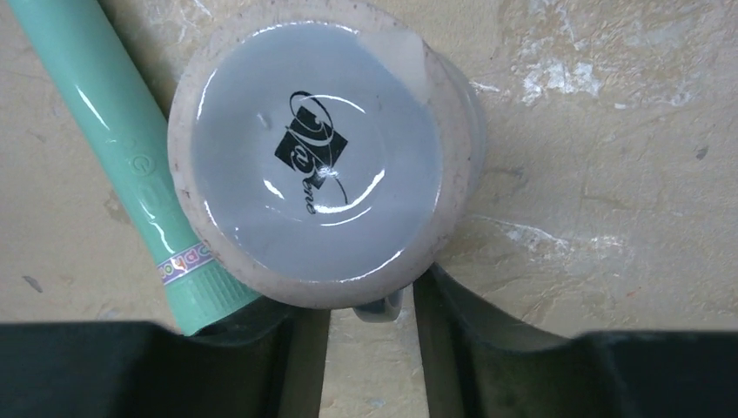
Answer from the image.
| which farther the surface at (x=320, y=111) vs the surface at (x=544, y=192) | surface at (x=544, y=192) |
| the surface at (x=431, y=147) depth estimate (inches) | 3 |
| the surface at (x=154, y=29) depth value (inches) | 7 |
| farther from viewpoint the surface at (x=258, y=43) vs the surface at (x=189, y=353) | surface at (x=258, y=43) |
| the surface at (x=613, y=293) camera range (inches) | 6 |
